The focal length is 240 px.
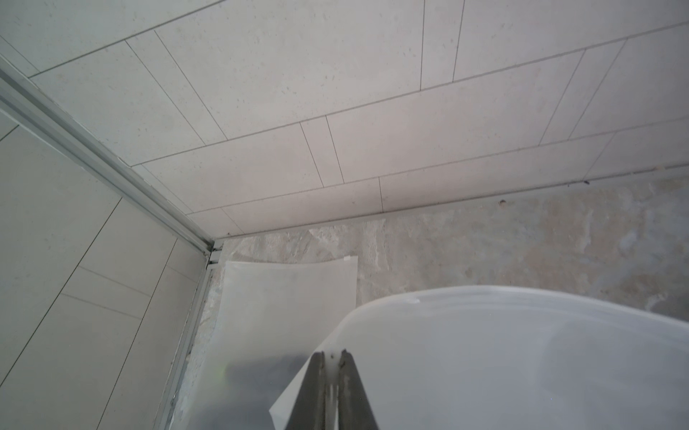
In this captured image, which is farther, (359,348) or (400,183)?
(400,183)

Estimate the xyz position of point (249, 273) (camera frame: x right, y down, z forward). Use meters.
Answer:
(-0.156, 0.083, 0.439)

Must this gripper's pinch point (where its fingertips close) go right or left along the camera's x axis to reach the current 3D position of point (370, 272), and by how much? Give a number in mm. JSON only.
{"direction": "right", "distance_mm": 56}

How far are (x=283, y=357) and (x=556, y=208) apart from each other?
450 millimetres

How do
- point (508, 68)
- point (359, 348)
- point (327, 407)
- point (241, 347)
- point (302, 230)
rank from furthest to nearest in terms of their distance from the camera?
1. point (302, 230)
2. point (241, 347)
3. point (508, 68)
4. point (359, 348)
5. point (327, 407)

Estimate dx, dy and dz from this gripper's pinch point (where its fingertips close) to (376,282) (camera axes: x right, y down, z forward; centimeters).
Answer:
(6.4, 3.2, 27.4)

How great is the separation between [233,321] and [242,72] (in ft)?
1.145

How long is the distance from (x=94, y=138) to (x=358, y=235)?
16.75 inches

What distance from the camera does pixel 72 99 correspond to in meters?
0.318

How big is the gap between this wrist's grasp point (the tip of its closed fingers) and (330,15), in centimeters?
31.0

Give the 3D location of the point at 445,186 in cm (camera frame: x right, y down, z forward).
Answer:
(19.5, -6.4, 42.4)

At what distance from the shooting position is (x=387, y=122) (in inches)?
13.71

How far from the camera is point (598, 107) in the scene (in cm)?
31.2

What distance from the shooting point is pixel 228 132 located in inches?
14.49

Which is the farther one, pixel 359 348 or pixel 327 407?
pixel 359 348

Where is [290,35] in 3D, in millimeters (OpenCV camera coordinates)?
(-50, -202, 273)

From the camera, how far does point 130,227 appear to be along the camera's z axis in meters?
0.382

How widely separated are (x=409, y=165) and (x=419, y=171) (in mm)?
22

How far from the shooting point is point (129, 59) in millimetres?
293

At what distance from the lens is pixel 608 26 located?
250mm

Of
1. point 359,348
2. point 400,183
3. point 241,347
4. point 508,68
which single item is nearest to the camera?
point 359,348

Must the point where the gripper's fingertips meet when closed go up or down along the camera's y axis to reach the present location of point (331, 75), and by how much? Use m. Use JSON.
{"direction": "up", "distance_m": 0.228}

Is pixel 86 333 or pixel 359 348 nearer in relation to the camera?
pixel 359 348

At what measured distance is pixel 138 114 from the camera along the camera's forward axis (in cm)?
34.1

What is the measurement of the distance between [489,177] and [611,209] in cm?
15.5

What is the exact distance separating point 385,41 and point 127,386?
567 mm

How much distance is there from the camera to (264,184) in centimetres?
44.5
